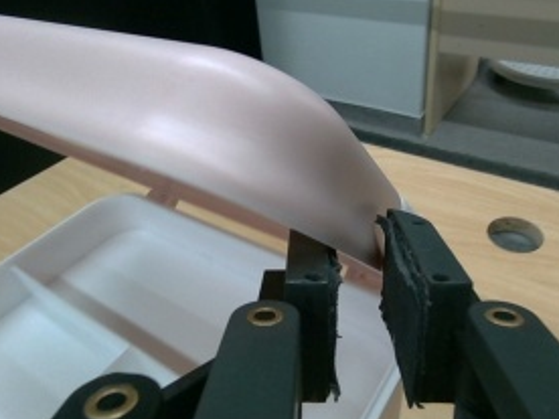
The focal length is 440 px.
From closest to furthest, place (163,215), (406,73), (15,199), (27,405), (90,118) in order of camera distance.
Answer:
(90,118) → (27,405) → (163,215) → (15,199) → (406,73)

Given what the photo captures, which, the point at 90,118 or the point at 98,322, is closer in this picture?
the point at 90,118

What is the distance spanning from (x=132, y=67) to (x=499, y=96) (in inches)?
78.19

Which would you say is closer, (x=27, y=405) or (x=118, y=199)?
(x=27, y=405)

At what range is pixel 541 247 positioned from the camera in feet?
1.21

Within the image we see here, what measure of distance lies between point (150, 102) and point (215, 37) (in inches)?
65.65

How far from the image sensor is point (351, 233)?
9.7 cm

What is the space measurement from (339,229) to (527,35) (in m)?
1.47

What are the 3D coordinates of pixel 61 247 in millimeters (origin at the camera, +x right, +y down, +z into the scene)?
(-128, 23, 271)

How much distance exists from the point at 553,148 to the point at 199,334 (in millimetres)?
1588

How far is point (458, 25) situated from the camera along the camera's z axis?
1.36 m

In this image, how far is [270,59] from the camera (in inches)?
73.60

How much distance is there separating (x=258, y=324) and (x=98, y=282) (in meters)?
0.23

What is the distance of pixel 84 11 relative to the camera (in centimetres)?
125.4

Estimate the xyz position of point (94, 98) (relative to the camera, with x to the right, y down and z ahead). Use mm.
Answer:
(-38, -23, 94)

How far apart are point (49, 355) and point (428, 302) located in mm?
223

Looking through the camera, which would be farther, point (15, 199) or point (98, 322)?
point (15, 199)

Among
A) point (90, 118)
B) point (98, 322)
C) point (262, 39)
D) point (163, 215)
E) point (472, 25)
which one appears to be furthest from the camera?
point (262, 39)

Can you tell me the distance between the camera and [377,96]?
5.479 ft

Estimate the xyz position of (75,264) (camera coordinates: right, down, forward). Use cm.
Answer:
(-12.4, 3.4, 28.1)

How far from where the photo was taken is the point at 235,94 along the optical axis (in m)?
0.09

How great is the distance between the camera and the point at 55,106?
98mm

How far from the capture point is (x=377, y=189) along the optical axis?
11.1cm
